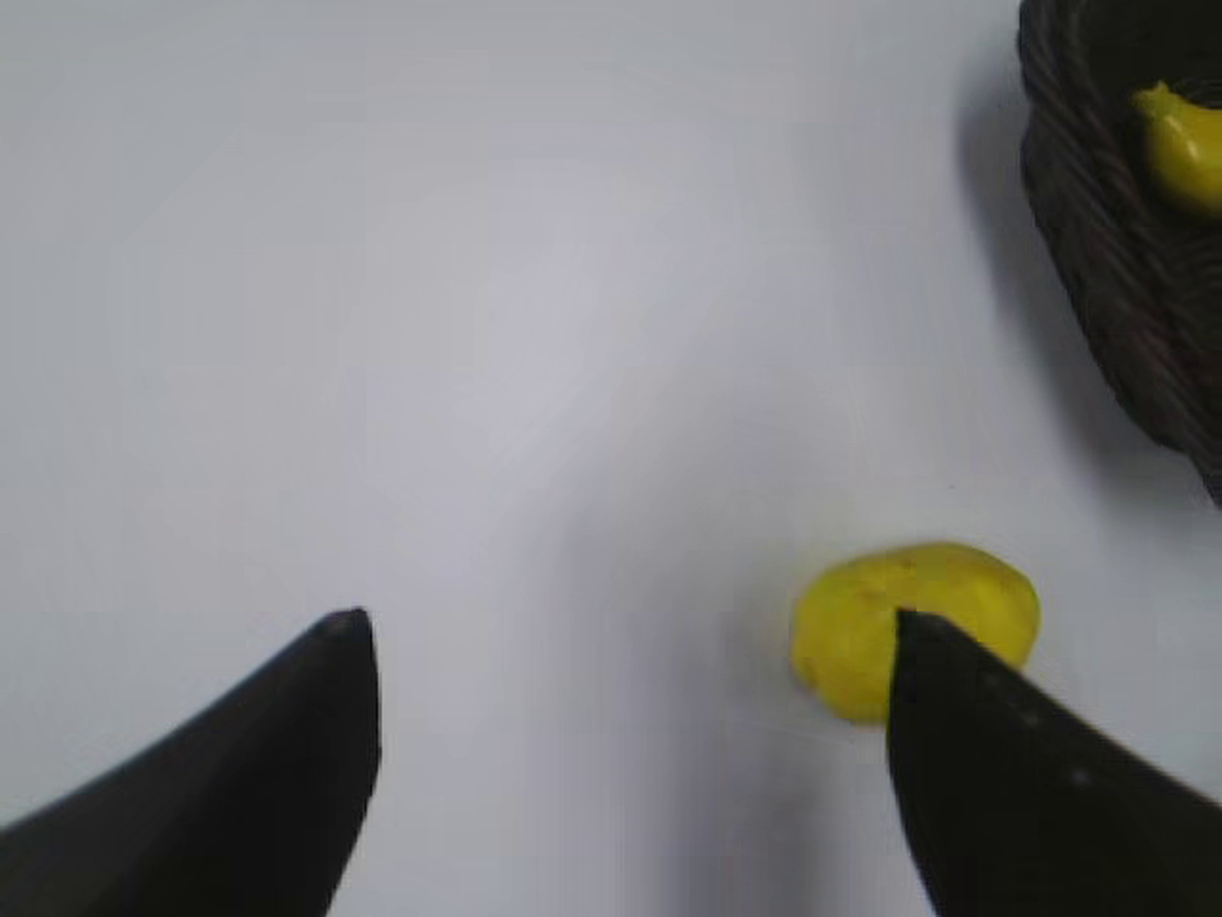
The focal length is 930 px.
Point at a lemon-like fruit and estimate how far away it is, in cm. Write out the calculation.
Pixel: (842, 654)
Endpoints: (794, 671), (1024, 577)
Size in the image = sqrt((1024 - 794)^2 + (671 - 577)^2) = 248 px
True size ≈ 8.0 cm
Depth = focal length * true size / size in the image = 930 * 8.0 / 248 = 30.0 cm
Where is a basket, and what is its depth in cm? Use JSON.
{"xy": [1138, 266], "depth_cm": 26.3}
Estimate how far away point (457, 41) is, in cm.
37.4
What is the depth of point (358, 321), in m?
0.37
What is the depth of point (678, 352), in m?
0.36
